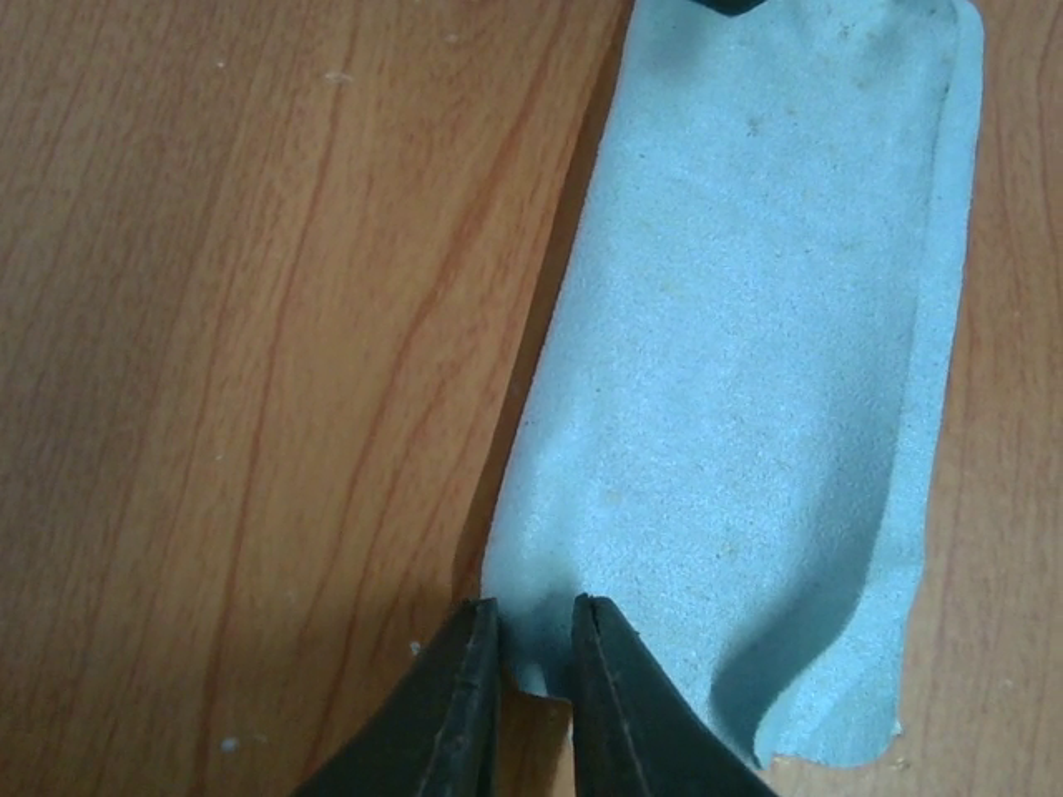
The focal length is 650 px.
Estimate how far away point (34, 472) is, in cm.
9.5
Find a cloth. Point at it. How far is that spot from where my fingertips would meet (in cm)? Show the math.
Where the fingertips would meet: pixel (535, 638), depth ≈ 9.5 cm
Cloth: pixel (764, 332), depth ≈ 11.0 cm
Forward = object depth − fingertip depth = 11.0 − 9.5 = 1.5 cm
Right of the fingertips ≈ 3.9 cm
Down from the fingertips ≈ -4.6 cm
Total distance = √(forward² + right² + down²) = √(1.5² + 3.9² + (-4.6)²) = 6.2 cm
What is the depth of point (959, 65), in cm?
12.4
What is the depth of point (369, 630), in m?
0.10
